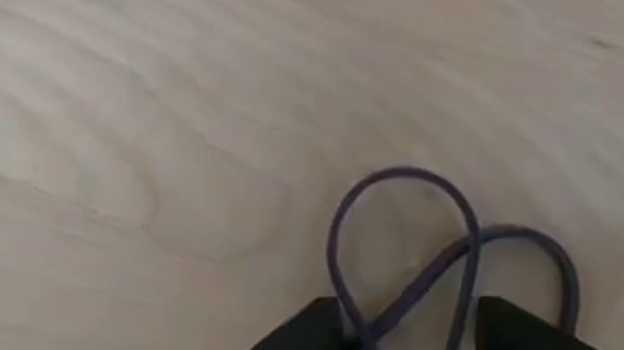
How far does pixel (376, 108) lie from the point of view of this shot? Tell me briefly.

About 93 mm from the camera.

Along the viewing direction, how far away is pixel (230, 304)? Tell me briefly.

97 mm from the camera.

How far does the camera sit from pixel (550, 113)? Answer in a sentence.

It's roughly 93 mm from the lens.

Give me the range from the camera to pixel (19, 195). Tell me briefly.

Looks like 97 mm.

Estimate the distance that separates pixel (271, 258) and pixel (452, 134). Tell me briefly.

approx 35 mm

